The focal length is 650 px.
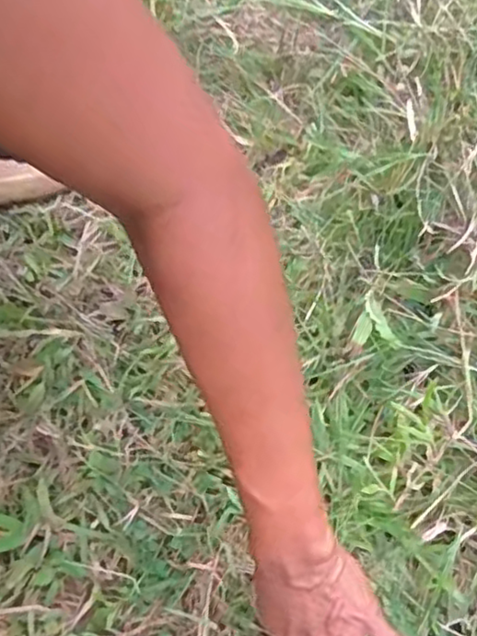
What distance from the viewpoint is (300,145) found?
611 millimetres

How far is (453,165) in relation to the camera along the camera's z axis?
485 mm

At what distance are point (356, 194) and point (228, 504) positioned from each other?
280mm

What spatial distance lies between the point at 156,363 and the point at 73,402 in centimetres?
7.4

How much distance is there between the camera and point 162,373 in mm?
575

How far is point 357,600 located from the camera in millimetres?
398

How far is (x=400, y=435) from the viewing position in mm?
468

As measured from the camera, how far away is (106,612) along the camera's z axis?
0.503 metres

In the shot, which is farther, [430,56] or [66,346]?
[66,346]

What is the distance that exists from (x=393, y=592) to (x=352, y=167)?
13.40 inches

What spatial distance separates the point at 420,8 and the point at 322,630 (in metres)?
0.480

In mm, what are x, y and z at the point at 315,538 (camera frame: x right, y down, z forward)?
(45, 130, 366)

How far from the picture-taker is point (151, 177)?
0.847 ft

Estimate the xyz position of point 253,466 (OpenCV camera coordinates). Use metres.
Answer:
(0.009, 0.079, 0.341)

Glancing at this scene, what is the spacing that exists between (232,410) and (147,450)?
24.4 centimetres

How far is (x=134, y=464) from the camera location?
0.544m

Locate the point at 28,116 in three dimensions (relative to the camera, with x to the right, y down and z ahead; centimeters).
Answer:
(-6.6, -6.3, 24.0)

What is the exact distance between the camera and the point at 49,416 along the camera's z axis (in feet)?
1.847

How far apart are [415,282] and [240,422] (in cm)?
23.1
